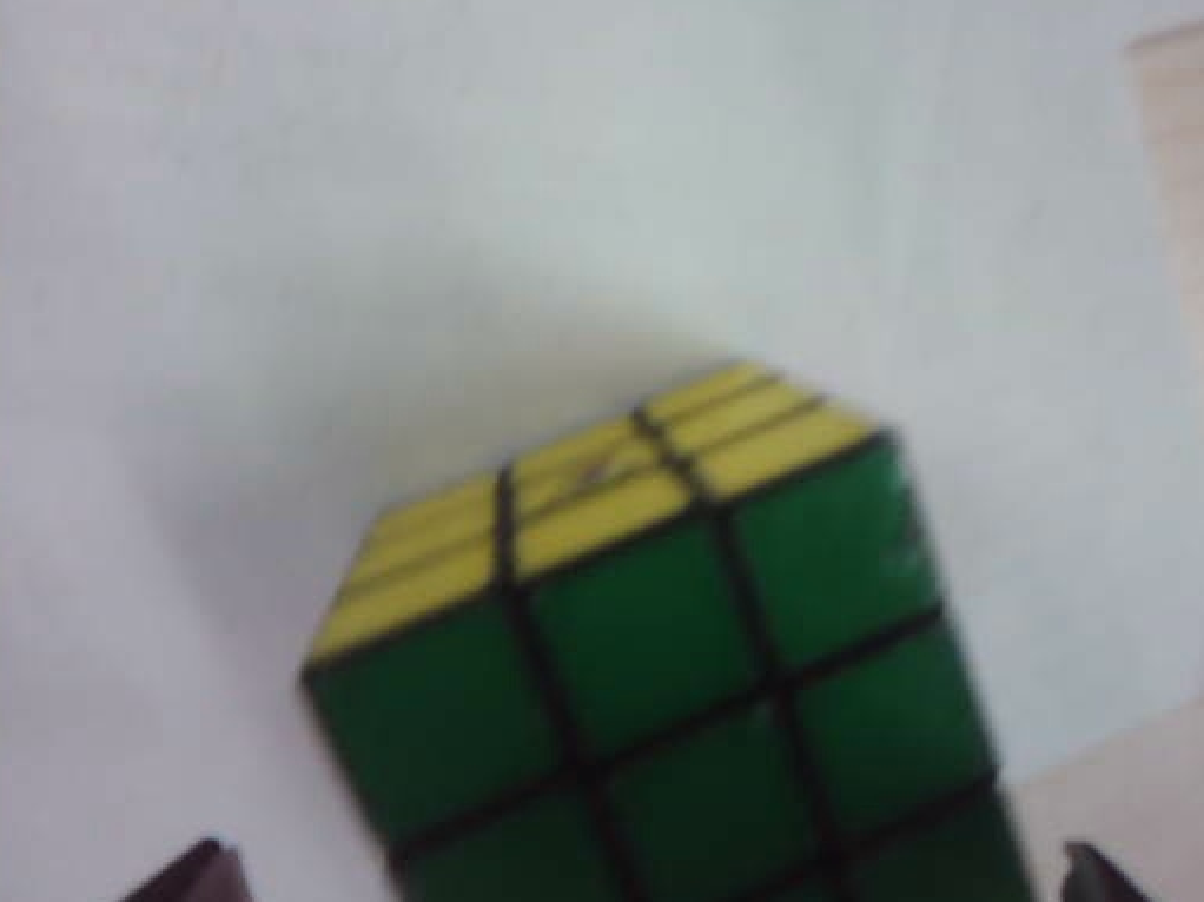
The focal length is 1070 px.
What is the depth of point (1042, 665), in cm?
16.9
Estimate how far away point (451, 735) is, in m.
0.093
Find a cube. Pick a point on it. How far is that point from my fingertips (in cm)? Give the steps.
Where the fingertips would meet: at (643, 857), depth ~ 9.5 cm
Cube: at (642, 686), depth ~ 9.6 cm
Ahead = object depth - fingertip depth = 9.6 - 9.5 = 0.1 cm
Right of the fingertips ~ 0.0 cm
Down from the fingertips ~ -1.5 cm
Straight-line distance = sqrt(ahead**2 + right**2 + down**2) = sqrt(0.1**2 + 0.0**2 + (-1.5)**2) = 1.5 cm
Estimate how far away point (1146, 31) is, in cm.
15.5
